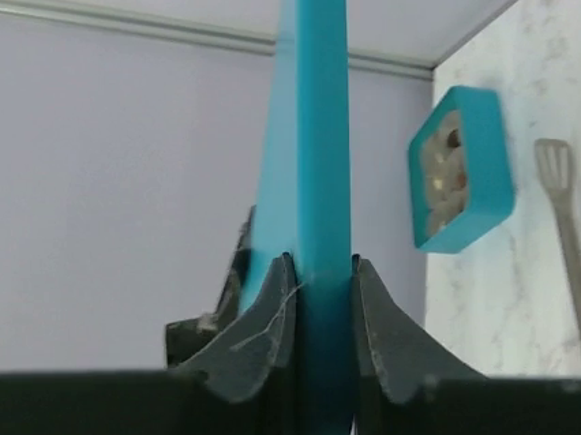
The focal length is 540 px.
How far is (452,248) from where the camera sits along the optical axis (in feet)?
2.44

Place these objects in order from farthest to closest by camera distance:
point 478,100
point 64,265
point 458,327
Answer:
point 64,265 → point 458,327 → point 478,100

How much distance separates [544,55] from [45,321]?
77.9cm

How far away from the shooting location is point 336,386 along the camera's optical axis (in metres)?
0.11

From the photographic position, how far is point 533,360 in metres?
0.56

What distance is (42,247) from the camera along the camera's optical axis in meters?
0.84

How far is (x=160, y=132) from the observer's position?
2.881ft

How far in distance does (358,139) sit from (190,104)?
0.956 ft

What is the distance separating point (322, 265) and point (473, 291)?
0.64 meters

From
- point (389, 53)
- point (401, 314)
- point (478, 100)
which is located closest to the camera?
point (401, 314)

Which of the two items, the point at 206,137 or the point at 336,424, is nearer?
the point at 336,424

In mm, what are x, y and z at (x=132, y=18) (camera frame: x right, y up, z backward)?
(-251, 319, -861)

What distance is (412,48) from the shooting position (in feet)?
2.87

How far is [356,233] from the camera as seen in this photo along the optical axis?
91.4 centimetres

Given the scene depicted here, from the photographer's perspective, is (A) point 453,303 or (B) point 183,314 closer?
(A) point 453,303

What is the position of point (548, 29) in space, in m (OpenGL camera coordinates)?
(0.294, 0.214, -0.573)

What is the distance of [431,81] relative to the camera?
95.8cm

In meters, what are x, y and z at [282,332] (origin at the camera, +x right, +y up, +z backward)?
(-0.001, -0.020, -0.093)

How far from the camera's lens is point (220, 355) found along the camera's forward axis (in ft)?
0.27

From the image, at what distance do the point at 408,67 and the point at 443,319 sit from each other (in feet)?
1.46

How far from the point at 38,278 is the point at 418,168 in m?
0.60

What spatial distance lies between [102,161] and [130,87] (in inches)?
5.00

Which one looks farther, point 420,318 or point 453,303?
point 420,318
